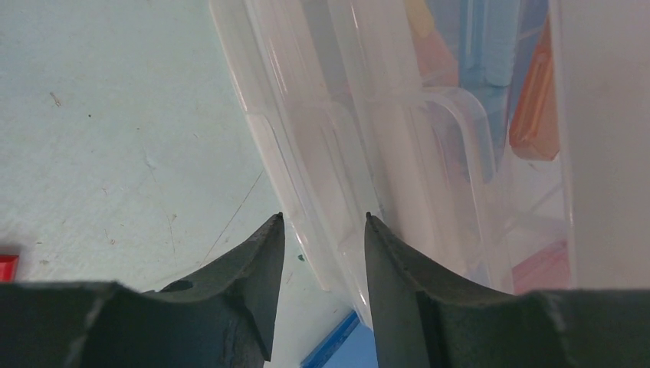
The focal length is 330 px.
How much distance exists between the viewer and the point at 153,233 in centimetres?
20.8

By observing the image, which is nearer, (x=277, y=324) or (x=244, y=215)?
(x=244, y=215)

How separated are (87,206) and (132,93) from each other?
0.071 metres

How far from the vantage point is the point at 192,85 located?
20.8 cm

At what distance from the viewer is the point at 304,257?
26.7cm

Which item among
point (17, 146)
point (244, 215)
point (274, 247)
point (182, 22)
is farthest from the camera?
point (244, 215)

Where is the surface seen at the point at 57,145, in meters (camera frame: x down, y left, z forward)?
(-0.021, 0.147, 0.178)

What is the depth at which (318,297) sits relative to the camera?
0.280 metres

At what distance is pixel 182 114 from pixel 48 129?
2.66 inches

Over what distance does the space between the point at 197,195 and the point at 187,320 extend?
0.184 m

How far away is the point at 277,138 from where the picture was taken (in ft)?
0.764

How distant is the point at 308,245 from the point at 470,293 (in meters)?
0.197

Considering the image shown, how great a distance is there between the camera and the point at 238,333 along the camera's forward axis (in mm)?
70

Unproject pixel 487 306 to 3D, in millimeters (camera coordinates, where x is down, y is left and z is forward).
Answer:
(15, -20, 41)

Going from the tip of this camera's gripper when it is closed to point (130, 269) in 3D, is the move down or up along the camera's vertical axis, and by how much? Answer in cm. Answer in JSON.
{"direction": "down", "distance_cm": 3.6}

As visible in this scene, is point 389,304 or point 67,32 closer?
point 389,304

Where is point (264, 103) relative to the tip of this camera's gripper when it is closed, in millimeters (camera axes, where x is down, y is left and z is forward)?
(-71, 41, 73)

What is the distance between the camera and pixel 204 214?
222 mm

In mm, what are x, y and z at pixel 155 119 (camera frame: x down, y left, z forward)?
(-39, 105, 200)

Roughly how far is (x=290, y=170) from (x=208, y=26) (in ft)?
0.349

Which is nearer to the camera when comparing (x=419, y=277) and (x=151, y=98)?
(x=419, y=277)

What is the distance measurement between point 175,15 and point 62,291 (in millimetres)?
210

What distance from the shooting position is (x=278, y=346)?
0.871 feet

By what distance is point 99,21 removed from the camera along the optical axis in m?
0.180

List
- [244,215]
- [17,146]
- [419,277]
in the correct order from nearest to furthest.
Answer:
[419,277], [17,146], [244,215]

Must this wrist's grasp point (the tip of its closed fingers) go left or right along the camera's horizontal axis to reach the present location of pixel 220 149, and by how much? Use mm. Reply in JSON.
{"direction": "left", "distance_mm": 71}

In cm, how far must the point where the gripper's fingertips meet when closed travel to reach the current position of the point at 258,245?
5.1
